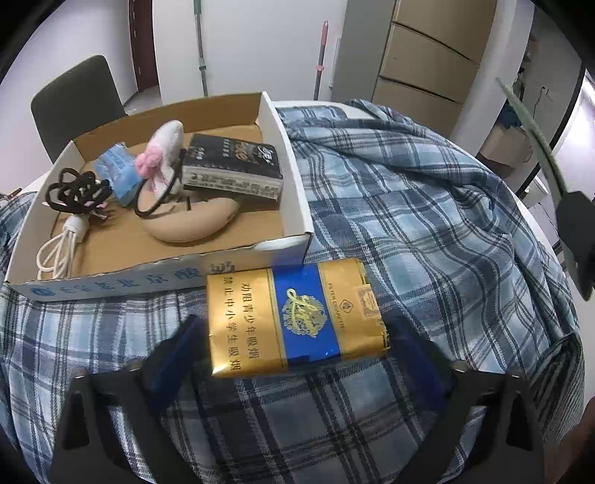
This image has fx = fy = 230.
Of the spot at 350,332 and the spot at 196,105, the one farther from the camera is the spot at 196,105.
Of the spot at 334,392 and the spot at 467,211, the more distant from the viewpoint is the spot at 467,211.
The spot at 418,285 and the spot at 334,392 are 9 centimetres apart.
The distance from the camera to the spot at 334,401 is 10 centimetres.
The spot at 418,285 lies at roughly 14 centimetres from the camera.
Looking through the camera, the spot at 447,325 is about 12 centimetres away.
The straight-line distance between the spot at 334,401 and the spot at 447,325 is 9 centimetres.
